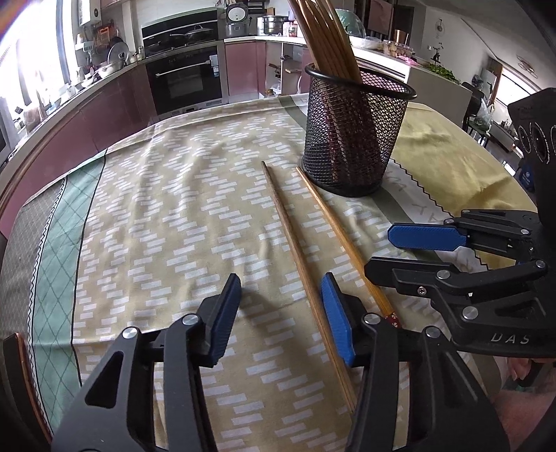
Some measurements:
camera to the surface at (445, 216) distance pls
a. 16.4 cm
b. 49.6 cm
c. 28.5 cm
a.
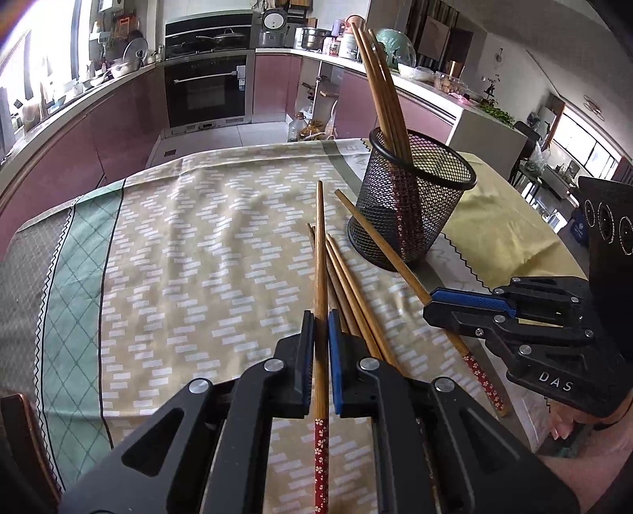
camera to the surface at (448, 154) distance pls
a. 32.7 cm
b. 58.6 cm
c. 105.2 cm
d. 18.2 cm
d.
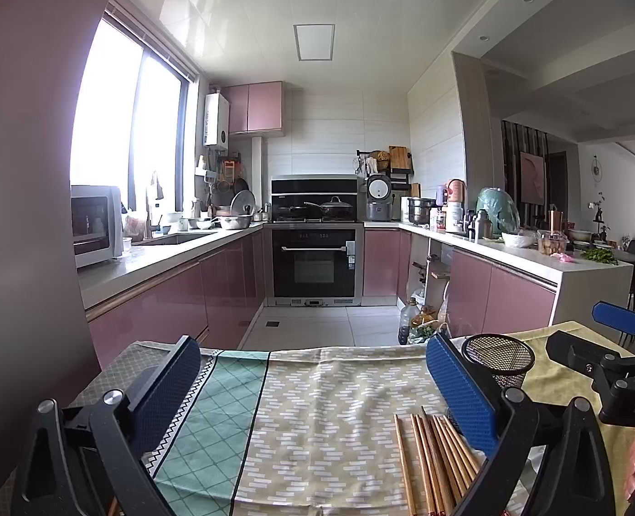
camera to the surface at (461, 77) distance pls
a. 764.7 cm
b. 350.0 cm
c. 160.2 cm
c.
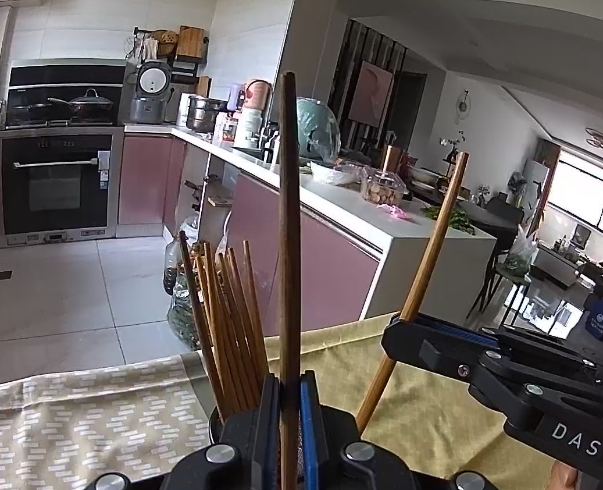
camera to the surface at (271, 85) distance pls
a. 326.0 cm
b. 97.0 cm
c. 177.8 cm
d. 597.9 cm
c.
